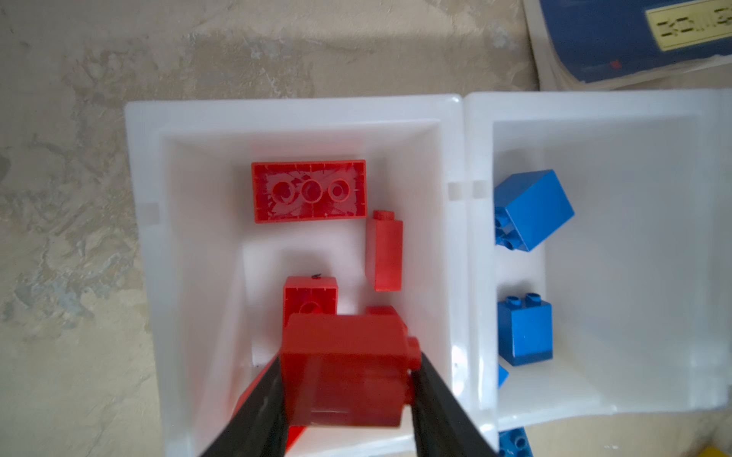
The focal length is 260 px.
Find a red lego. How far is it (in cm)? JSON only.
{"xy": [301, 191], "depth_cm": 14.7}
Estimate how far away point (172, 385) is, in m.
0.094
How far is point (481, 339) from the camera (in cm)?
10.8
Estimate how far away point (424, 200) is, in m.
0.117
